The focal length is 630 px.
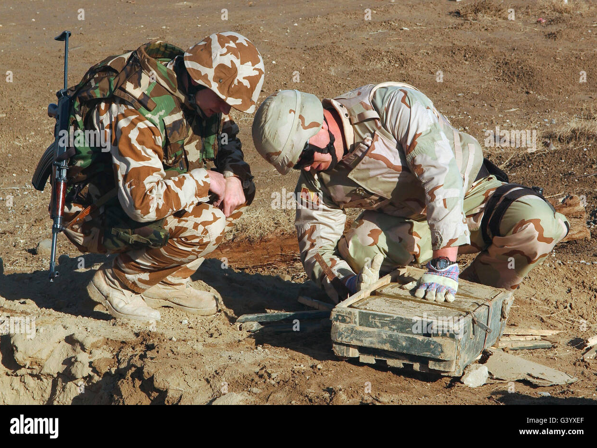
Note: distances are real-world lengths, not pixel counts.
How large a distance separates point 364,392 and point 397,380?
243 mm

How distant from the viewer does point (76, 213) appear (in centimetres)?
373

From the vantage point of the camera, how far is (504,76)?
10110mm

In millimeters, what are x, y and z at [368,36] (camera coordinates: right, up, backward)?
(1234, 3314, -11183)

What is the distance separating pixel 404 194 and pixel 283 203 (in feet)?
9.00

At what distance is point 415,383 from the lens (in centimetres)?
314

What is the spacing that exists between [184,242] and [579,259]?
10.4 ft

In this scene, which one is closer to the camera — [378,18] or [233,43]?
[233,43]

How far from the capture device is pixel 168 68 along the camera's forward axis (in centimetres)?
354

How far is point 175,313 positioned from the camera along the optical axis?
4.08m

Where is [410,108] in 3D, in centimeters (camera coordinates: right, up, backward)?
(60, 62, -340)

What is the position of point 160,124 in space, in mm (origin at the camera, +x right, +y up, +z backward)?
(-758, 546, -3467)

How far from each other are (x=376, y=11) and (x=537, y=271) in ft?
28.5

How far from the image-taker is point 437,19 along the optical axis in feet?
39.6

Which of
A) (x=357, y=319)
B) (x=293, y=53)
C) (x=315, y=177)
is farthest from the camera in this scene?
(x=293, y=53)

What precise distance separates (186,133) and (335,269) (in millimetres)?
1176

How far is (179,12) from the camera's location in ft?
39.0

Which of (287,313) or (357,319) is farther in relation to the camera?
(287,313)

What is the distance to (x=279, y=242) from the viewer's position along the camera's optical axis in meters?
5.45

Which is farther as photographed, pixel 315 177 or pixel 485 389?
pixel 315 177

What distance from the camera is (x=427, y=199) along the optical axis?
3348 mm

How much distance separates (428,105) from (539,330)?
157cm

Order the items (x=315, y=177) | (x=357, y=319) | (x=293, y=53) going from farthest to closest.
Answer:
(x=293, y=53)
(x=315, y=177)
(x=357, y=319)
